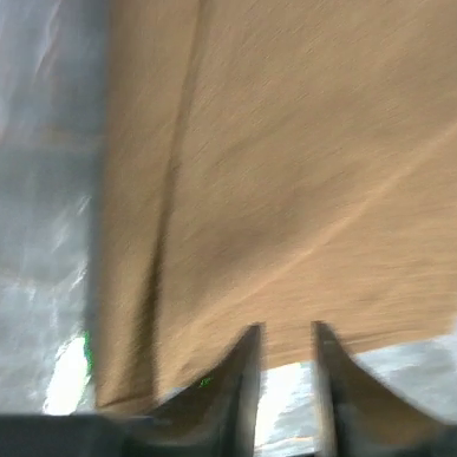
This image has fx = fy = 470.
**how far left-right is the cloth at (321,150) relative to the hand
Answer in a sentence.**
The left-right offset of the cloth at (321,150) with respect to the end effector is 1.4 cm to the right.

**If the end effector travels 10 cm straight along where it's pointed, does it stop short of the cloth at (321,150)? Return a boolean.**
False

